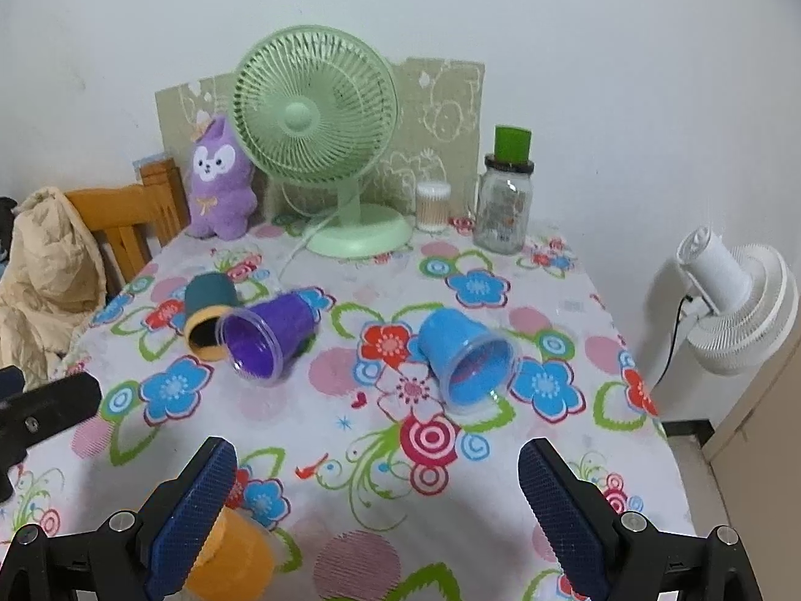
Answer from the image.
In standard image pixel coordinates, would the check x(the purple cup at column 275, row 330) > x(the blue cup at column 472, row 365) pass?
no

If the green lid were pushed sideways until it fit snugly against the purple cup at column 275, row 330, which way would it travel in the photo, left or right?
left

